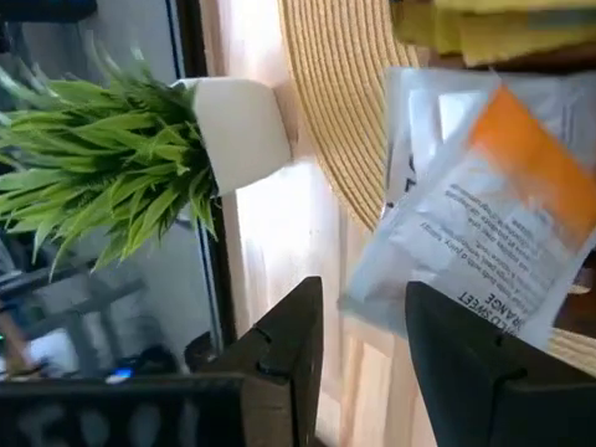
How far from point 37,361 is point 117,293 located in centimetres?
63.2

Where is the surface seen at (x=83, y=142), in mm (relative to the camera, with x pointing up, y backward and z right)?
(38, -199, -101)

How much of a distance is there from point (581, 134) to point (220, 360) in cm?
12.2

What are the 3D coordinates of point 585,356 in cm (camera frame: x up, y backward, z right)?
(-6.4, -17.9, 13.7)

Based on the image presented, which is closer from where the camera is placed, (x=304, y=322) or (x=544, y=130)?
(x=304, y=322)

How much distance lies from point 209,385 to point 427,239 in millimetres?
82

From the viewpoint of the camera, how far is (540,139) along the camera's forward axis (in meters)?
0.106

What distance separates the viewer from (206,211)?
22.6 cm

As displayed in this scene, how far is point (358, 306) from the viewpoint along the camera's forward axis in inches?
4.24

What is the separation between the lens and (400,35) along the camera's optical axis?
0.362ft

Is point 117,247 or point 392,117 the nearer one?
point 392,117

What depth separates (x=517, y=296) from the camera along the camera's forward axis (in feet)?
0.353

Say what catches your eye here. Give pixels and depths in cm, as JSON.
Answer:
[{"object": "white-and-orange sachet", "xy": [497, 217], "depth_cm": 10.5}]

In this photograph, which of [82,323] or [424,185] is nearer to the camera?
[424,185]

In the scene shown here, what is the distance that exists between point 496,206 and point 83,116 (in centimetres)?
19.3

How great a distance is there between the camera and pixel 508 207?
0.105 meters

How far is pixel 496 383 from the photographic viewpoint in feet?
0.189

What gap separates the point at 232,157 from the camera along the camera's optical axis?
9.27 inches
